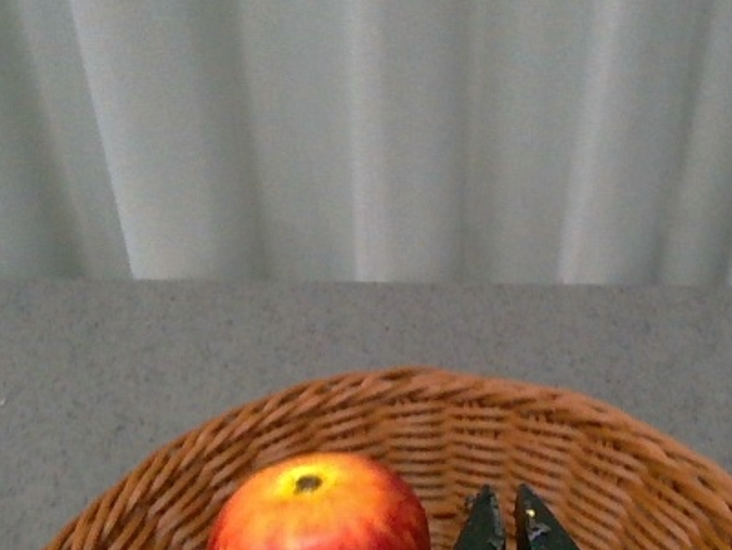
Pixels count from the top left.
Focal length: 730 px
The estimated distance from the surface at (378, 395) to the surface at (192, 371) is 17.3 cm.
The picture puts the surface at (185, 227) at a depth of 50.8 cm.
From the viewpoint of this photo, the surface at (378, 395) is 28.0 cm away.
